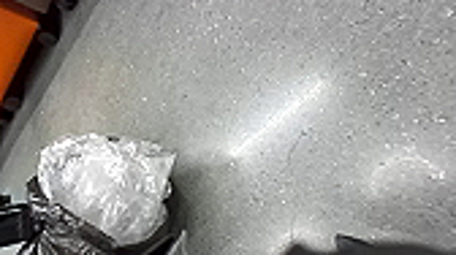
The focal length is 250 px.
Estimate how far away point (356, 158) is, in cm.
28.1
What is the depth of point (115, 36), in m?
0.698
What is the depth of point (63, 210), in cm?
30.5
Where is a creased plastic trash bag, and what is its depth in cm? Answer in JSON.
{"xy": [104, 174], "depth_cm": 31.8}
